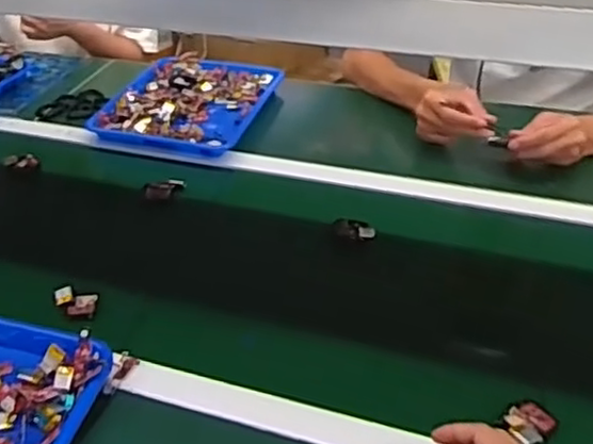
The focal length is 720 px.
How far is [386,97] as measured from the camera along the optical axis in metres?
1.182

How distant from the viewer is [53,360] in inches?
26.68

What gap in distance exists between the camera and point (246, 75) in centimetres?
124.3

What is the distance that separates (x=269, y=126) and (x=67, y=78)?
15.65 inches

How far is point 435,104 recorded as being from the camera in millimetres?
1032

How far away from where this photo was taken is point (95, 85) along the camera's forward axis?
1.251 metres

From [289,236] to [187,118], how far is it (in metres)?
0.300

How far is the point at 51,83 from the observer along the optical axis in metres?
1.222

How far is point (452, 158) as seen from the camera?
3.598 feet

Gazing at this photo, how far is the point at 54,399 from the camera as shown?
0.656m

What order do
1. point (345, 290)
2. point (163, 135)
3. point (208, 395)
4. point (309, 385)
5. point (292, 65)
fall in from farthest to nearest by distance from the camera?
1. point (292, 65)
2. point (163, 135)
3. point (345, 290)
4. point (309, 385)
5. point (208, 395)

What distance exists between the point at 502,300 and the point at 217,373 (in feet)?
2.343

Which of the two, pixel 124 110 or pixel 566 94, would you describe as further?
pixel 566 94

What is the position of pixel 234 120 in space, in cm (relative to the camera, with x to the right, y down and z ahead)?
(-9.9, -15.8, 111.6)

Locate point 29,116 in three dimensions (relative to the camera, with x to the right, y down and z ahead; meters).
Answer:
(-0.441, -0.174, 1.135)

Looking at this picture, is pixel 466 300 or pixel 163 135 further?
pixel 466 300

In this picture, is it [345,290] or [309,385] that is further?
[345,290]

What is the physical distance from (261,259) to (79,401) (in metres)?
0.362

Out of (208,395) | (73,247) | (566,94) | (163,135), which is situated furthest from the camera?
(566,94)

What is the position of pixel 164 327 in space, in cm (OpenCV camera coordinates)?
(-14.1, 11.2, 76.4)

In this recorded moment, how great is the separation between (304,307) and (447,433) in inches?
13.03

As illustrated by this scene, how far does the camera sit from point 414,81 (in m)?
1.165

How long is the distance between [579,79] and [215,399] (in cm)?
90.7
